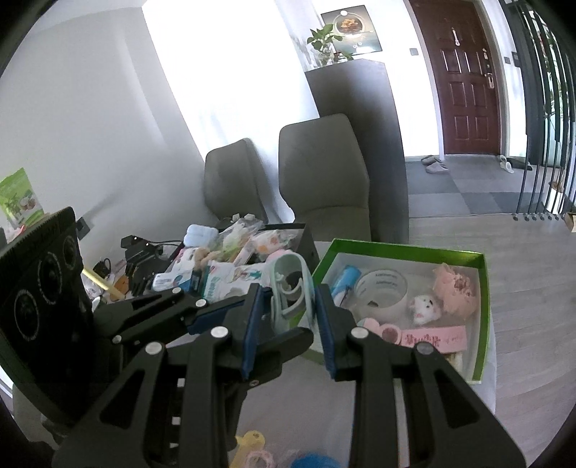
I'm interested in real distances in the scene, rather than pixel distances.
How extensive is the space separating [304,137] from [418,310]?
0.96m

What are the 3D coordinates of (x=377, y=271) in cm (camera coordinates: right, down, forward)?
(13.4, 5.8, 31.9)

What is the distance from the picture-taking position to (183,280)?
0.36 m

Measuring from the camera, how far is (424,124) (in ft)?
6.24

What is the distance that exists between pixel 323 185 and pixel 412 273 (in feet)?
2.65

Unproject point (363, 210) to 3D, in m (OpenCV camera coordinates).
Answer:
(0.368, -0.120, 1.072)

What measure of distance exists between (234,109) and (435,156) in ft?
7.29

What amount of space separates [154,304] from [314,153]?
101.6 centimetres

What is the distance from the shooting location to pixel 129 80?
795 millimetres

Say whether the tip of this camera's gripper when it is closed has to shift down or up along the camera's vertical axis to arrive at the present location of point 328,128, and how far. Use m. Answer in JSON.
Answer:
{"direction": "up", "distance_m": 0.539}

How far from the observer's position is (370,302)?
1.020 feet

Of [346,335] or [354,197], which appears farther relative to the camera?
[354,197]

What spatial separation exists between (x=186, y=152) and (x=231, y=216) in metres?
0.53

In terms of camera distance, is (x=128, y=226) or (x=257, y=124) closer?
(x=128, y=226)

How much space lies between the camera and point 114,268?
32.89 inches

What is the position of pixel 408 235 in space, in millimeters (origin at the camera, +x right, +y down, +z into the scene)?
(768, 9, 1294)

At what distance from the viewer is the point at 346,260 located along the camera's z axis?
1.263ft

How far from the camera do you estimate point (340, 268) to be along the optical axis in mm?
380

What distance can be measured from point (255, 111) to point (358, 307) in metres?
1.13

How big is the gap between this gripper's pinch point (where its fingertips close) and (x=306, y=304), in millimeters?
21

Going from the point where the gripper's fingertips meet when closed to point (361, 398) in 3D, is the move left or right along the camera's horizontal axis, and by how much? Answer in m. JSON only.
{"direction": "right", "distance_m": 0.020}

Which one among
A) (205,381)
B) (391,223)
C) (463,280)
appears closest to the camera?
(205,381)

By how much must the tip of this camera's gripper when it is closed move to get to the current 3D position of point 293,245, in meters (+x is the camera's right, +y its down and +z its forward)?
(0.005, -0.019, 0.213)

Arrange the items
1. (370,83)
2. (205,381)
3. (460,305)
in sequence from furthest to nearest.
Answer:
1. (370,83)
2. (460,305)
3. (205,381)

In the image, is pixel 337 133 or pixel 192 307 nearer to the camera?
pixel 192 307

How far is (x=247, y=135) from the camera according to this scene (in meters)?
1.19

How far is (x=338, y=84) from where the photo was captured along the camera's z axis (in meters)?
0.85
